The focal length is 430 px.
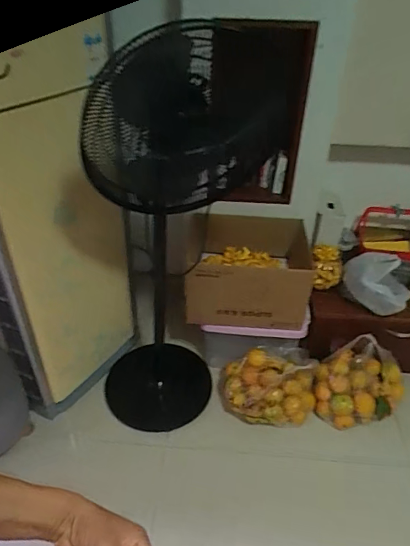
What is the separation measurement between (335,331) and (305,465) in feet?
1.538

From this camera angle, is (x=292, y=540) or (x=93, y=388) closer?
(x=292, y=540)

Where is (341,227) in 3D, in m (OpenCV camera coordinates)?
(0.515, -0.172, 1.629)

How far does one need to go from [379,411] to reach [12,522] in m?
1.306

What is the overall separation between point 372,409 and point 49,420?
109.2 centimetres

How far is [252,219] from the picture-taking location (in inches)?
63.04

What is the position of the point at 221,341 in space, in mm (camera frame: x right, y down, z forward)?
(61, 258, 1621)

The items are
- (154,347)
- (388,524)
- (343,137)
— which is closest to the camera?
(388,524)

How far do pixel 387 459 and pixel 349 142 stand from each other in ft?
3.419

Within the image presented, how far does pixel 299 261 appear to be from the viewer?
1649mm

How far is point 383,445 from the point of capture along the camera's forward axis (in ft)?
4.595

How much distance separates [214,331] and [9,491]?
112.0 centimetres

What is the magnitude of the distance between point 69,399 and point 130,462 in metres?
0.299

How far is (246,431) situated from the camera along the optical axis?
4.876 ft

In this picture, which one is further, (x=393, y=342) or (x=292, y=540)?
(x=393, y=342)

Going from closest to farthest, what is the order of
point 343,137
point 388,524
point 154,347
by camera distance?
point 388,524 → point 343,137 → point 154,347

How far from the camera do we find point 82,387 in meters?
1.519

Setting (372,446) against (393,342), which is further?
(393,342)

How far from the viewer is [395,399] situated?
143.6cm

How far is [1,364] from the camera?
57.45 inches

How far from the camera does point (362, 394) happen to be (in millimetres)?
1459

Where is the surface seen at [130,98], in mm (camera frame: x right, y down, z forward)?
(-189, -446, 1102)

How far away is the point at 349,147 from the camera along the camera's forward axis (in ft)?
4.964
